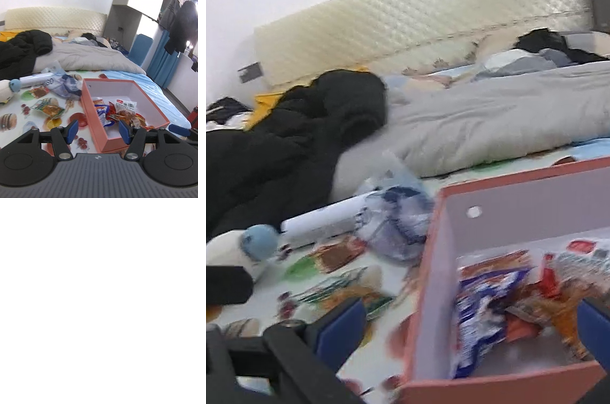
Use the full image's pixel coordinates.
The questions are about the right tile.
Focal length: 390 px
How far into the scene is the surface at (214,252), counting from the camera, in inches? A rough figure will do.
25
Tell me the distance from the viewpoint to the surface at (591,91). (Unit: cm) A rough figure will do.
90
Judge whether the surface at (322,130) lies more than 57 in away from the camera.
No.
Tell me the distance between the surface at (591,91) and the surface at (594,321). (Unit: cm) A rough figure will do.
95
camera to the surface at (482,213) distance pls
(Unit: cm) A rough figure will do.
57
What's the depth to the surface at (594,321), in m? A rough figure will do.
0.11
